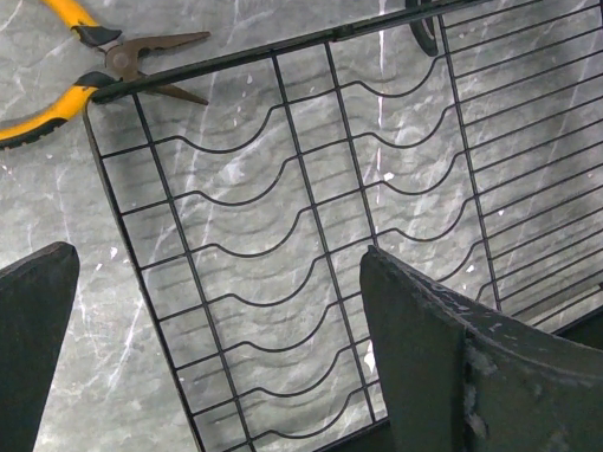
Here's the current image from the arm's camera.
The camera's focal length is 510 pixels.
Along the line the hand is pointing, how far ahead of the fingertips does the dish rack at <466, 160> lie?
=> 194 millimeters
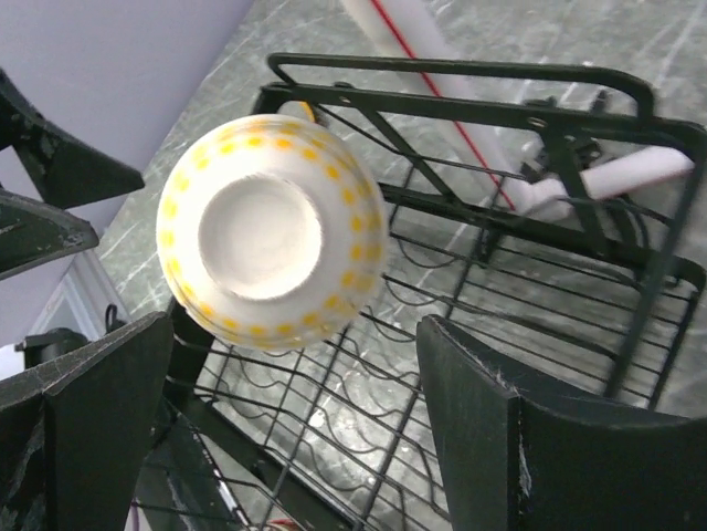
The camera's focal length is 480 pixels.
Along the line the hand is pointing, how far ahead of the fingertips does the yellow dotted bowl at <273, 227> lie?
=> 59 millimeters
